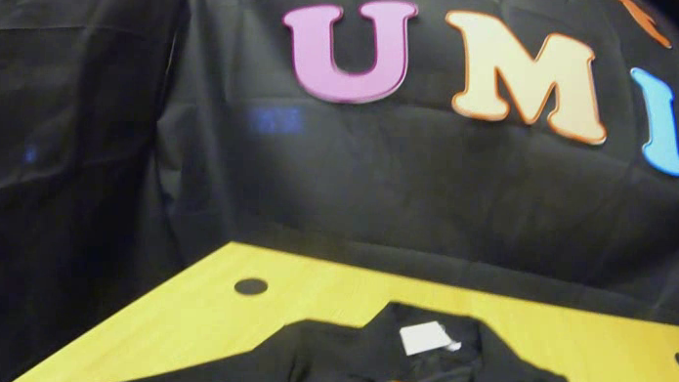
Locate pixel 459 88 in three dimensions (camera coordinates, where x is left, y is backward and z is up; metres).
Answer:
(-0.255, -0.636, 0.267)

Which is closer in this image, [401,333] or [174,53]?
[401,333]

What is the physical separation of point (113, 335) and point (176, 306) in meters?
0.105

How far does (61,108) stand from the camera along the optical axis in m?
0.497

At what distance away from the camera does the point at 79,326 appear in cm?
53.7

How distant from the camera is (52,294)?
0.478 meters

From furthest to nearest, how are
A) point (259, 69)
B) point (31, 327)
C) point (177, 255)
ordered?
point (177, 255) → point (259, 69) → point (31, 327)

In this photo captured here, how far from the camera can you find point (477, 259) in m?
0.684

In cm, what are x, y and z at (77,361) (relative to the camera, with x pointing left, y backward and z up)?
(29.9, -22.3, -19.3)

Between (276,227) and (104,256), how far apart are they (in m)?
0.470

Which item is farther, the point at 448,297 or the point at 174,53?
the point at 174,53

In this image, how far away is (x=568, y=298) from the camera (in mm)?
616

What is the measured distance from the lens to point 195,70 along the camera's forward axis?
77.7 centimetres

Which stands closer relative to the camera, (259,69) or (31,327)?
(31,327)

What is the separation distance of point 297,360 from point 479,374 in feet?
0.670

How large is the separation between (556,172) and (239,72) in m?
0.781

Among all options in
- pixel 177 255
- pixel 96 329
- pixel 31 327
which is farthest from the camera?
pixel 177 255

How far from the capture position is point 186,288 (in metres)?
0.425

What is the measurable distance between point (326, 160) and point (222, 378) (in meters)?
0.595

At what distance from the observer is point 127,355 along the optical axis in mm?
256

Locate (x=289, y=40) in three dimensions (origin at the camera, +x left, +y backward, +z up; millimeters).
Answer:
(104, -729, 443)

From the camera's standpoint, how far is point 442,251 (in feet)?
2.322

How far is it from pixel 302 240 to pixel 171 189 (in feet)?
1.337
